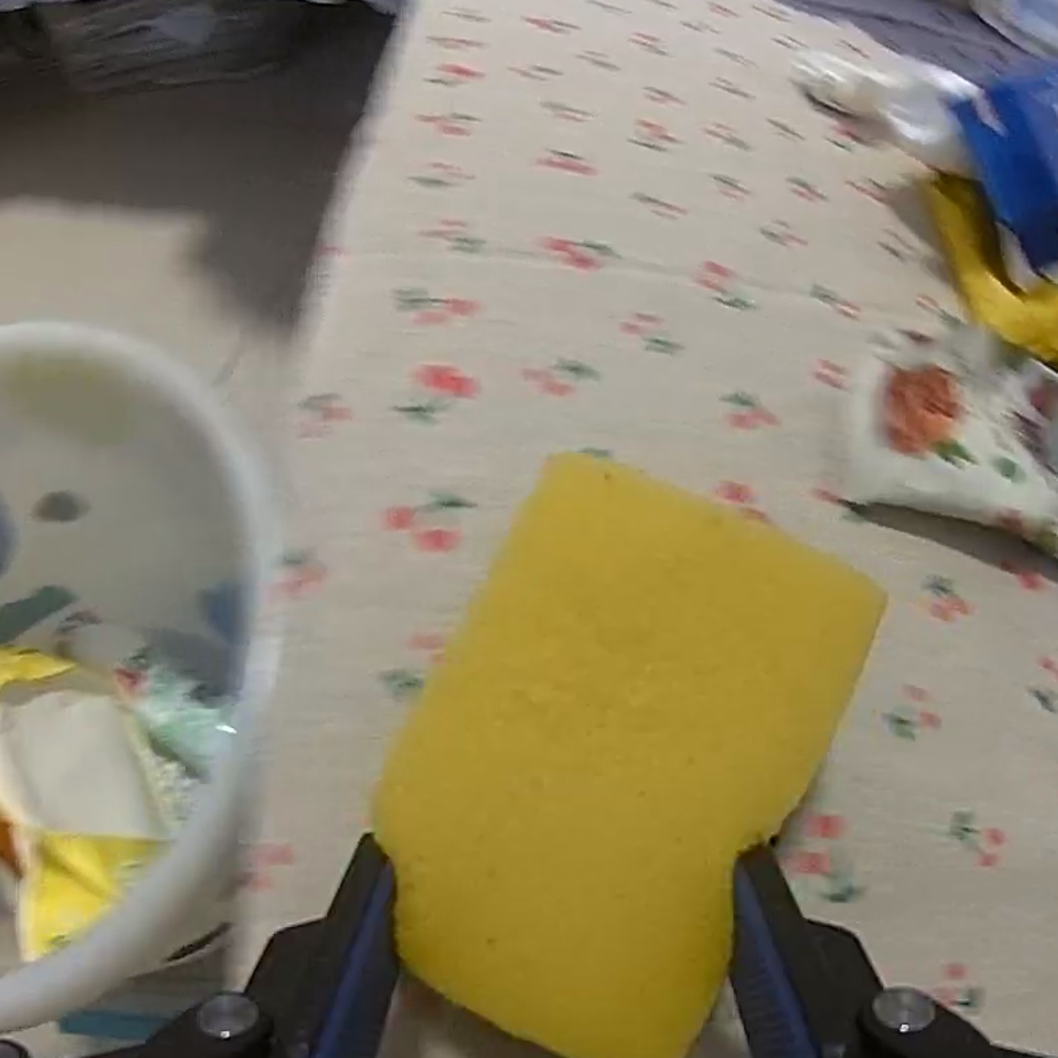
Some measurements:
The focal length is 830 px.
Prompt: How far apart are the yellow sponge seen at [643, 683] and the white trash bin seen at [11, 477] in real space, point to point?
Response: approx. 23.3 cm

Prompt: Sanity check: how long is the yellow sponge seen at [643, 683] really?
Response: approx. 8.6 cm

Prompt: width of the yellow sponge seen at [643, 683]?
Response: approx. 5.6 cm

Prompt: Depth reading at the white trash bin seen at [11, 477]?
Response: approx. 22.8 cm

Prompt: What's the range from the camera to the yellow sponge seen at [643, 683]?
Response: approx. 12.1 cm

